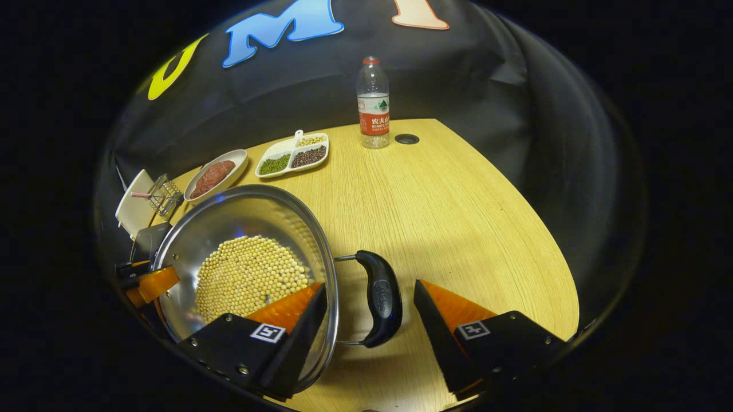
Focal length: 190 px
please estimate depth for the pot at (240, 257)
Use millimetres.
It's 189 mm away.
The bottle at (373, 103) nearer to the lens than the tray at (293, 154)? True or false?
True
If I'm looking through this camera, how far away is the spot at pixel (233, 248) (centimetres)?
That's 19.8 cm.
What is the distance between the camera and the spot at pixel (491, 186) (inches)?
Roughly 10.0 in from the viewpoint.
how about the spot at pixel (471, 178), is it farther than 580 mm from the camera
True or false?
False
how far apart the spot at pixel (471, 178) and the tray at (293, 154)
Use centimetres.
Roughly 34.6 cm in a straight line.
